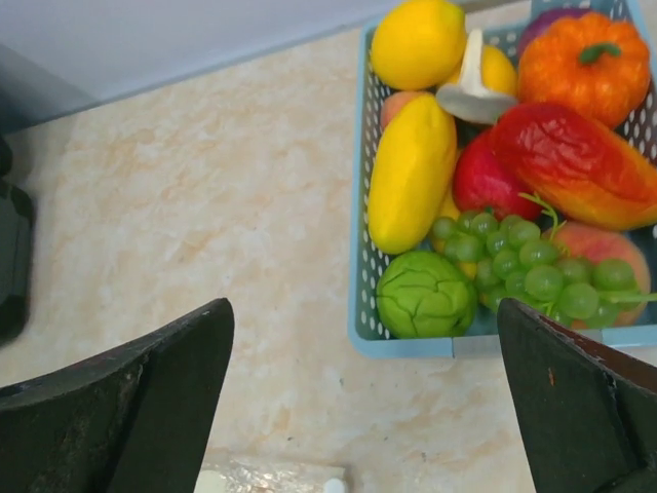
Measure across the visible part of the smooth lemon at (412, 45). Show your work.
True size ≈ 7.6 cm
Opposite edges: (371, 45), (464, 45)
Size in pixels = 464 - 371 = 93 px
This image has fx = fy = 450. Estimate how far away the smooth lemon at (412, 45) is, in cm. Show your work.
Depth = focal length × true size / size in pixels = 450 × 7.6 / 93 = 36.8 cm
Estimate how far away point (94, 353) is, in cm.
44.2
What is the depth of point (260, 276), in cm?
41.9
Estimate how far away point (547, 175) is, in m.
0.261
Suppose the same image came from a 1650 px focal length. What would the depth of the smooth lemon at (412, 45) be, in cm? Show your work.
Depth = focal length × true size / size in pixels = 1650 × 7.6 / 93 = 134.8 cm
